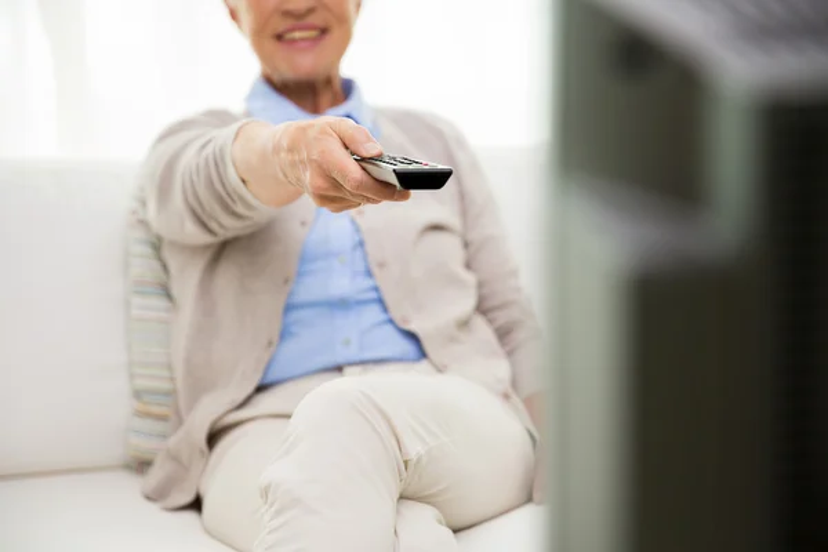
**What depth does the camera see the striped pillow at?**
6.2 feet

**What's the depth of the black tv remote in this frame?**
4.2 feet

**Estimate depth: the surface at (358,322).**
5.8 feet

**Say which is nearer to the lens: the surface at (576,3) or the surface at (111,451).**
the surface at (576,3)

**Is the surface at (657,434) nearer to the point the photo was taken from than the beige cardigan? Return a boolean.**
true

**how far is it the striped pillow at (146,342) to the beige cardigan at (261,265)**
0.7 feet

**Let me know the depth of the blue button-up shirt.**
5.9 feet

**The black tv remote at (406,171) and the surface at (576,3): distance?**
1.2 feet

